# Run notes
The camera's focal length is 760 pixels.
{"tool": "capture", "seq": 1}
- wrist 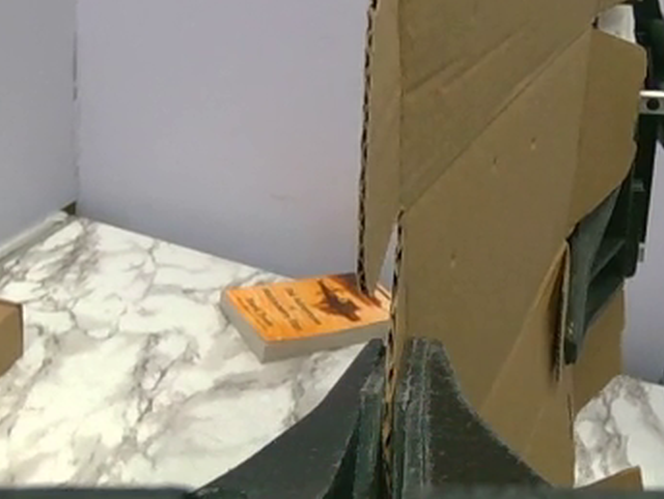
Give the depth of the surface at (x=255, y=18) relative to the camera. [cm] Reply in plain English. Relative to the camera, the surface at (x=255, y=18) sits at a depth of 82.7cm.
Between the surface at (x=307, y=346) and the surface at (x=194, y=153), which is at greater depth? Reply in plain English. Ranking the surface at (x=307, y=346) and the surface at (x=194, y=153) by depth, the farther comes out as the surface at (x=194, y=153).
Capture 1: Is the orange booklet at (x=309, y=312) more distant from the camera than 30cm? Yes
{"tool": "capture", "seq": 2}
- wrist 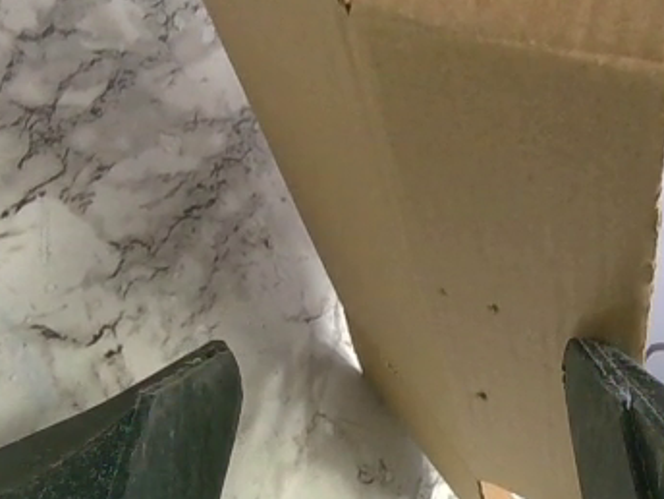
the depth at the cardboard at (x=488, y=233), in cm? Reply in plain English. From the lens, the cardboard at (x=488, y=233) is about 13.6cm away.
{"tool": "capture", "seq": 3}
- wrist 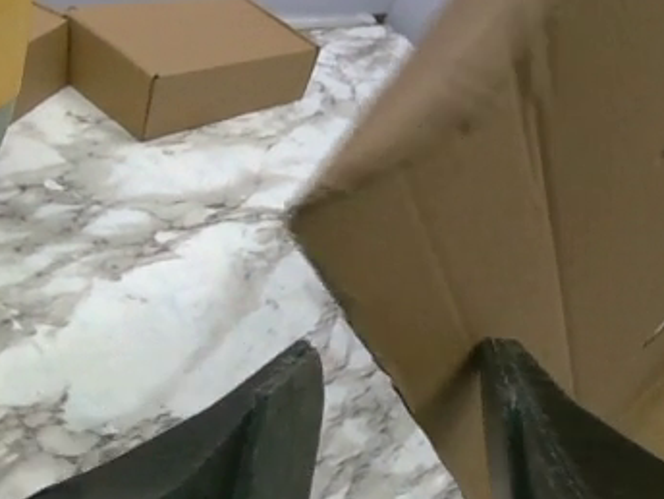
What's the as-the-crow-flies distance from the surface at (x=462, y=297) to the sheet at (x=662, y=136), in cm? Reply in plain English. Between the surface at (x=462, y=297) and the sheet at (x=662, y=136), the distance is 5.7cm.
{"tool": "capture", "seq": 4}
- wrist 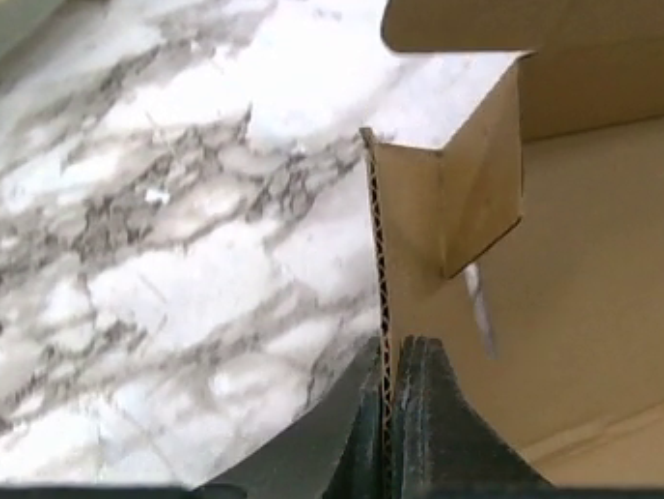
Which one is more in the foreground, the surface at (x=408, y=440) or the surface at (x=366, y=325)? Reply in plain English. In the depth comparison of the surface at (x=408, y=440) and the surface at (x=366, y=325), the closer one is the surface at (x=408, y=440).
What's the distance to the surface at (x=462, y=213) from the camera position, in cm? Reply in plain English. From the viewpoint of this photo, the surface at (x=462, y=213) is 19.2cm away.
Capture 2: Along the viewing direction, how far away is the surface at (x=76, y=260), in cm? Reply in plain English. The camera sees the surface at (x=76, y=260) at a depth of 22.4cm.
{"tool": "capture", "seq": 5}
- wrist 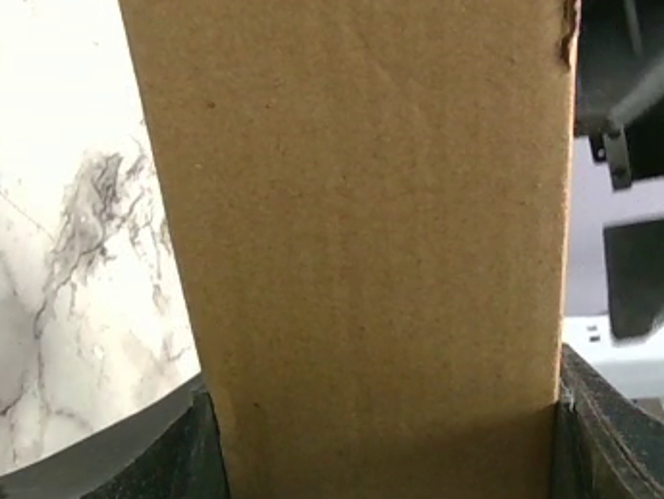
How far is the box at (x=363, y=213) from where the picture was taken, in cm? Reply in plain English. Along the camera's viewing axis, the box at (x=363, y=213) is 9.3cm out.
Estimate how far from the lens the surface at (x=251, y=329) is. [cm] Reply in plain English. The image puts the surface at (x=251, y=329) at a depth of 10.2cm.
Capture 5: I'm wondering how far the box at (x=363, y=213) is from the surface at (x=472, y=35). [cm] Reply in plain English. As the crow flies, the surface at (x=472, y=35) to the box at (x=363, y=213) is 2.5cm.
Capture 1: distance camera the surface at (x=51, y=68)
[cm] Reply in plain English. The distance from the camera to the surface at (x=51, y=68) comes out to 87.0cm.
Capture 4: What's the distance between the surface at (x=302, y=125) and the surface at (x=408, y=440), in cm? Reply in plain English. A string stretched from the surface at (x=302, y=125) to the surface at (x=408, y=440) would measure 22.5cm.
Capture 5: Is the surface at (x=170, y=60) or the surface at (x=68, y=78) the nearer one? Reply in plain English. From the camera's viewpoint, the closer of the surface at (x=170, y=60) and the surface at (x=68, y=78) is the surface at (x=170, y=60).
